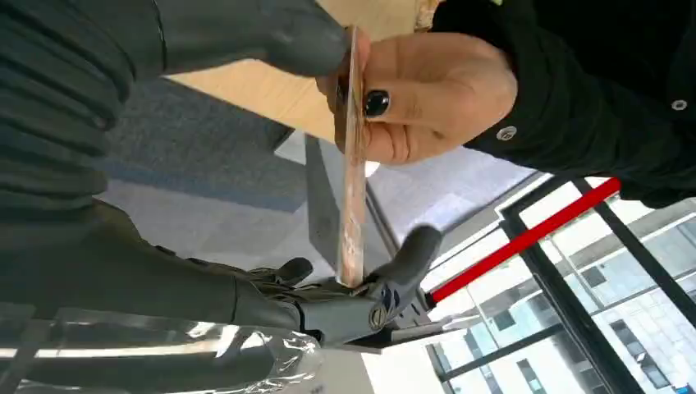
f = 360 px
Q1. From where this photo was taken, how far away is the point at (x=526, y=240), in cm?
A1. 131.0

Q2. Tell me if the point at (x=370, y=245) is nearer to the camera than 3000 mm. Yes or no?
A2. yes

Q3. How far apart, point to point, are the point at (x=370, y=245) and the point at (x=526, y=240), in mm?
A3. 578

